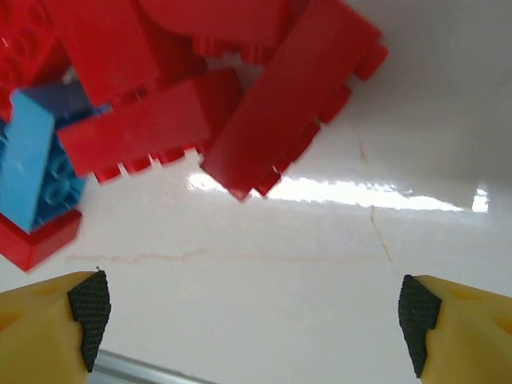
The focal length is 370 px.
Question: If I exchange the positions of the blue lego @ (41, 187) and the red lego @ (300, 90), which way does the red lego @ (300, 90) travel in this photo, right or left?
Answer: left

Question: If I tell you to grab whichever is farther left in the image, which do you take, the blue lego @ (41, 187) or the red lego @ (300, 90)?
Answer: the blue lego

